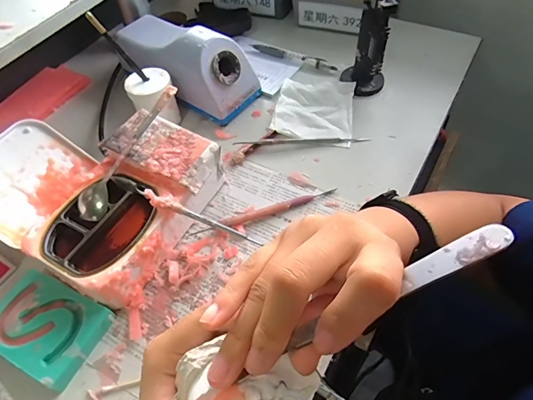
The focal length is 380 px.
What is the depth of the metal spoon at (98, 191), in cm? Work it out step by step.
Edges: (168, 85), (89, 220)
Physical size parallel to the image plane ≈ 16.7 cm
Apparent size = √((168 - 89)² + (220 - 85)²) = 156 px
Depth = focal length × physical size / apparent size = 380 × 16.7 / 156 = 40.7 cm
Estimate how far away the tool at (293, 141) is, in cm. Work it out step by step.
Edges: (235, 142), (370, 140)
Physical size parallel to the image plane ≈ 16.6 cm
Apparent size = √((370 - 235)² + (142 - 140)²) = 135 px
Depth = focal length × physical size / apparent size = 380 × 16.6 / 135 = 46.7 cm
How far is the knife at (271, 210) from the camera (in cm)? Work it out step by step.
Edges: (221, 223), (334, 191)
Physical size parallel to the image plane ≈ 12.8 cm
Apparent size = √((334 - 221)² + (223 - 191)²) = 117 px
Depth = focal length × physical size / apparent size = 380 × 12.8 / 117 = 41.6 cm
